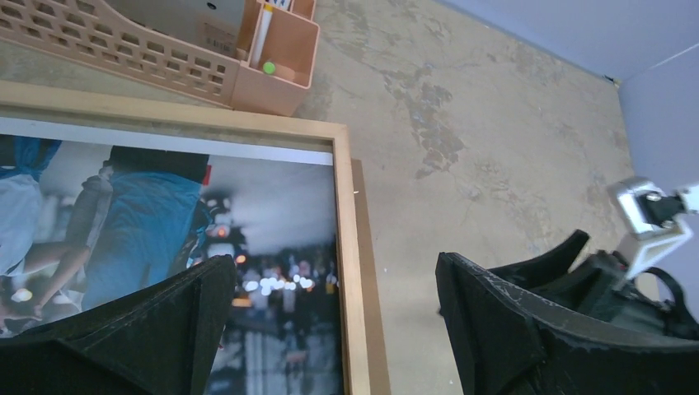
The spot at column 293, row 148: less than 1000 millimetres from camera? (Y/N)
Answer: Y.
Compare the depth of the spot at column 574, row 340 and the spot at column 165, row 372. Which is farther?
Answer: The spot at column 165, row 372 sits farther back.
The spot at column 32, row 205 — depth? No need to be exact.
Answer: 305 millimetres from the camera.
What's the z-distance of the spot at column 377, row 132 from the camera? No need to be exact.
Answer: I'd say 488 millimetres.
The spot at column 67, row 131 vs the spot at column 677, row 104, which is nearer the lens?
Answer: It looks like the spot at column 67, row 131 is nearer.
